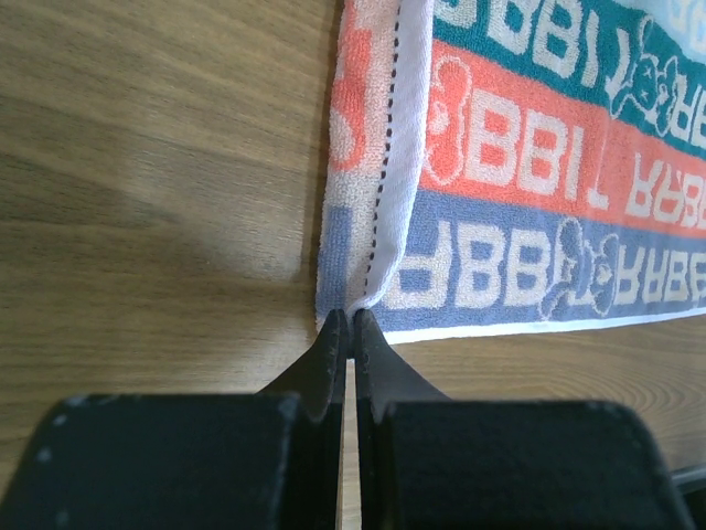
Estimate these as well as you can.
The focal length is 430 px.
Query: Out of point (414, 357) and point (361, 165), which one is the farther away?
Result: Point (414, 357)
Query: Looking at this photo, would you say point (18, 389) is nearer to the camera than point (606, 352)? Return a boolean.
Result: True
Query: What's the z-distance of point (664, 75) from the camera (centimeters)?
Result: 25.3 centimeters
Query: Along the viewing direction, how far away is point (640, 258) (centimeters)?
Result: 27.4 centimeters
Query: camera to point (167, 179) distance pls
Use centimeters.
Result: 13.3 centimeters
